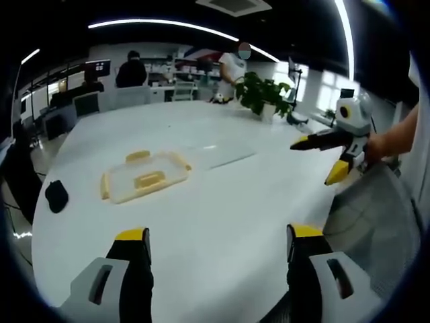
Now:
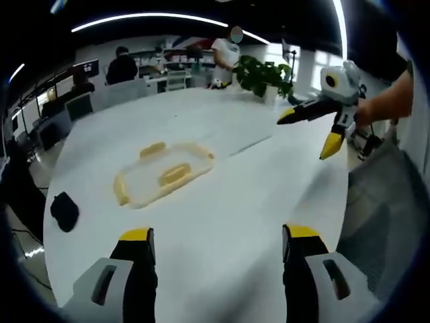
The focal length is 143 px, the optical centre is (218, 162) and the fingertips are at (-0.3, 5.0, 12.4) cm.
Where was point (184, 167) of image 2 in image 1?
[158, 174]
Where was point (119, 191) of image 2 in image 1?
[104, 187]
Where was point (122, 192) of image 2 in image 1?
[105, 188]
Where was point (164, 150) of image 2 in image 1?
[147, 157]
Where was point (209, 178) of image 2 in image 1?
[183, 187]
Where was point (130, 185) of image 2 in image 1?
[113, 183]
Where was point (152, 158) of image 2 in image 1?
[136, 163]
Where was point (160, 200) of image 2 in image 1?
[135, 199]
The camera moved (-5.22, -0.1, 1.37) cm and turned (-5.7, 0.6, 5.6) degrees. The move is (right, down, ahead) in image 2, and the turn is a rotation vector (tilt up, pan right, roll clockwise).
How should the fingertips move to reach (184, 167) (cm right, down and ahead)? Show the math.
Same point in image 1: (158, 174)
Lens distortion: too large to triangulate
Depth ~ 22.9 cm
Right of the camera ~ -5.6 cm
Down from the camera ~ 0.7 cm
From the fingertips = (right, down, depth) - fingertips = (-5.6, 0.7, 22.9) - (-0.3, 5.0, 12.4) = (-5.3, -4.3, 10.5) cm
Would closing now pinch that exact spot? no
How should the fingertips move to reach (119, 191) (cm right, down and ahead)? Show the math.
Same point in image 1: (104, 187)
Lens distortion: too large to triangulate
Depth ~ 20.1 cm
Right of the camera ~ -17.1 cm
Down from the camera ~ 5.0 cm
From the fingertips = (right, down, depth) - fingertips = (-17.1, 5.0, 20.1) - (-0.3, 5.0, 12.4) = (-16.8, 0.0, 7.7) cm
Would closing now pinch that exact spot? no
